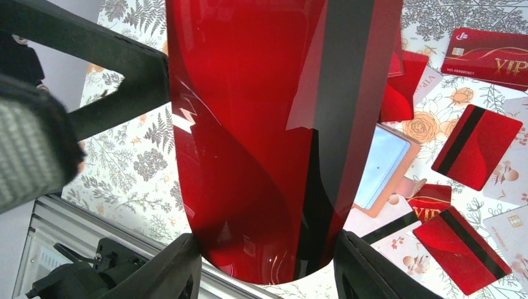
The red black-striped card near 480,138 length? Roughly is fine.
3 inches
